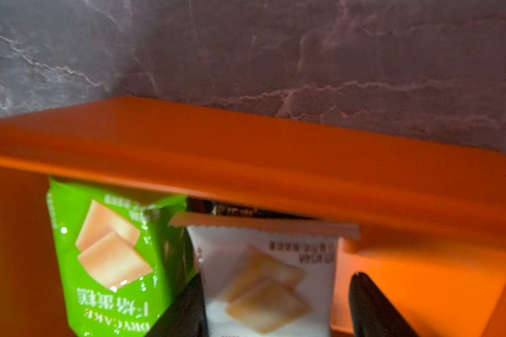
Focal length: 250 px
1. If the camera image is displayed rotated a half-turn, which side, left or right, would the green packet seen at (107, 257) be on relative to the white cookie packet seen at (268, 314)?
right
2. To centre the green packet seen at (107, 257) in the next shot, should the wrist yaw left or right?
left
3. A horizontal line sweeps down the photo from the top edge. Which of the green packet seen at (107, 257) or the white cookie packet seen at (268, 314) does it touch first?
the green packet
